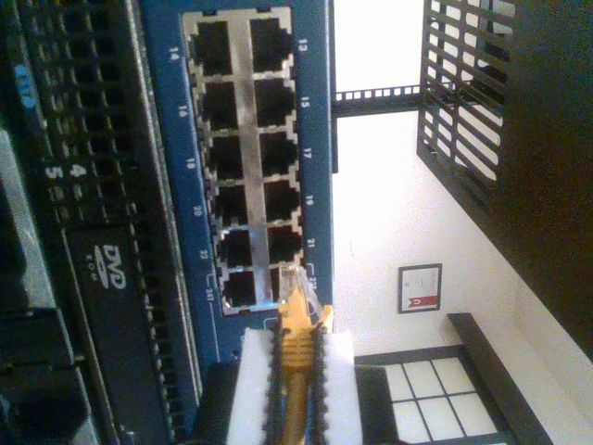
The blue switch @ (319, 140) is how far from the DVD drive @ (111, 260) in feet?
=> 0.2 feet.
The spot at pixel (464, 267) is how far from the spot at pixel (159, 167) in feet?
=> 12.3 feet.
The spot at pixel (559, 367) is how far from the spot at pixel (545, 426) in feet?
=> 1.4 feet.
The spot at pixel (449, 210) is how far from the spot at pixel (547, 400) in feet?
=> 4.4 feet.
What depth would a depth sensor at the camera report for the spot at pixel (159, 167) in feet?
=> 0.5 feet.
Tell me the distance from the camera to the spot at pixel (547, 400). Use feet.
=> 11.6 feet.
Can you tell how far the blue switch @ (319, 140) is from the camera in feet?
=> 0.5 feet.
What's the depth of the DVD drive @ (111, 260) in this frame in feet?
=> 0.5 feet.
